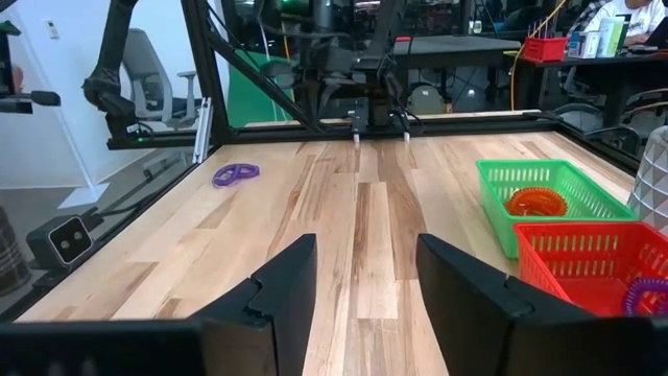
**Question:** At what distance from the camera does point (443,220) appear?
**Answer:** About 427 mm

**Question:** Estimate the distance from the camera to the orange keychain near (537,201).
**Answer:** About 391 mm

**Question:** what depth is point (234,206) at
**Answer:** About 502 mm

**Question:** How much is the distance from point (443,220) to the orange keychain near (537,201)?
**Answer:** About 108 mm

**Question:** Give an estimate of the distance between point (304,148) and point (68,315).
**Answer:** About 481 mm

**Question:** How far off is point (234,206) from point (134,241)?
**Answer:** About 136 mm

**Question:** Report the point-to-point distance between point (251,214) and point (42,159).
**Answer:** About 2601 mm

